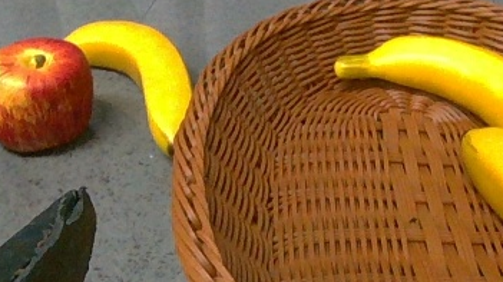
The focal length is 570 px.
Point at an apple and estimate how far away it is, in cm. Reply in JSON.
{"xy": [36, 88], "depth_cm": 34.1}
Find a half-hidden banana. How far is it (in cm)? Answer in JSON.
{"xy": [453, 69], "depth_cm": 37.5}
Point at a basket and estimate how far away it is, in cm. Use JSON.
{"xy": [348, 262], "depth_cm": 7.9}
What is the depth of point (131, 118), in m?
0.40
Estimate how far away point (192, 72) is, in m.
0.46
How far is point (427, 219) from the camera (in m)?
0.30
